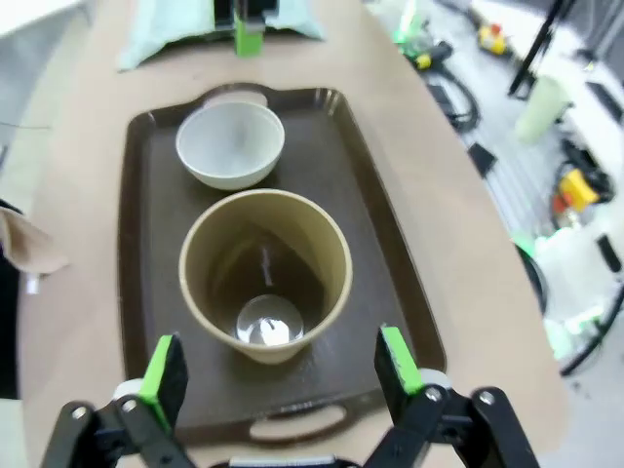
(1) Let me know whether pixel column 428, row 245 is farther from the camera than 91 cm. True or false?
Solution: false
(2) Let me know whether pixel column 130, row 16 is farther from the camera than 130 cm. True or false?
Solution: false
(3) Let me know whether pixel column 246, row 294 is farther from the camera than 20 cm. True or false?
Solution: true
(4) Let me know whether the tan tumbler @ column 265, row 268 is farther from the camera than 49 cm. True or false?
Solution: false
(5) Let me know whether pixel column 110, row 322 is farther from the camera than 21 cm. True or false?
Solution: true
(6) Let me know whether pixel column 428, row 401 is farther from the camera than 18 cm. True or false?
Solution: false
